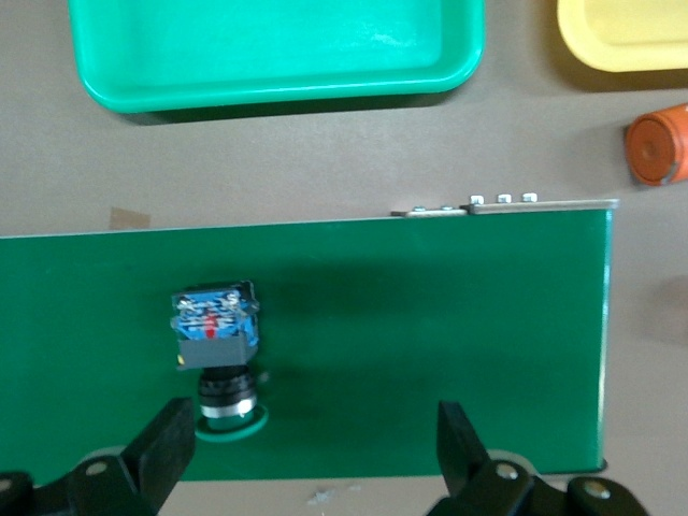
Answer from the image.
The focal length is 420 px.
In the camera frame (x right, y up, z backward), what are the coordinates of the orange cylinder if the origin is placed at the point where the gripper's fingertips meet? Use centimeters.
19.9, 13.5, -8.4

